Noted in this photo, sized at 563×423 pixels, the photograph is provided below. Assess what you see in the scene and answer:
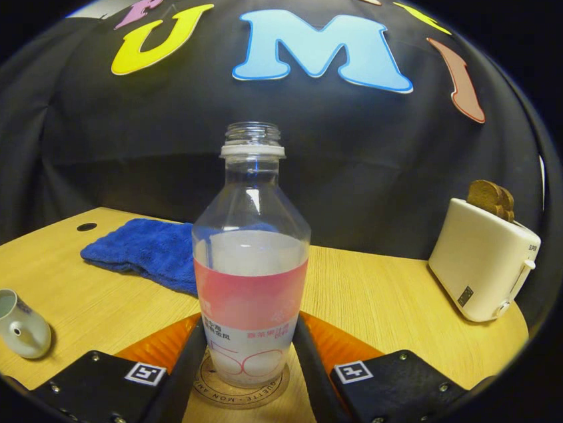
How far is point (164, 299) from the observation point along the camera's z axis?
0.641 feet

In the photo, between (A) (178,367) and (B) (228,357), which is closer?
(A) (178,367)

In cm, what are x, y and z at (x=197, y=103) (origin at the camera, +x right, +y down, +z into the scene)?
(-15.5, -25.0, 35.0)

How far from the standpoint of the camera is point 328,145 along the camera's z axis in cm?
34.3

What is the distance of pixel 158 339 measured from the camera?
8.2 cm

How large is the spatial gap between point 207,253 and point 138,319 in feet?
0.548

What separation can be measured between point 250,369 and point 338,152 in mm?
353

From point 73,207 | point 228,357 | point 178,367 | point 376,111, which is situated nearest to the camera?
point 178,367

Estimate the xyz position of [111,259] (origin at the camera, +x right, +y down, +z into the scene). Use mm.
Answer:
(-233, 73, 218)

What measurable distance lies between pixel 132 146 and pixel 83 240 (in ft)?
0.914

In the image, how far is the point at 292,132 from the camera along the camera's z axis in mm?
346

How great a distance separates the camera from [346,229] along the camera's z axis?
0.383 metres

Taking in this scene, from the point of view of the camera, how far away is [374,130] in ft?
1.051

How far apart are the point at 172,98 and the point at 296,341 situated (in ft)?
1.644

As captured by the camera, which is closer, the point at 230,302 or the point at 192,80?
the point at 230,302

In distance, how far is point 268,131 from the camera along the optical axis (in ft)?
0.312

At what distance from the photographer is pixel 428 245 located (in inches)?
14.14
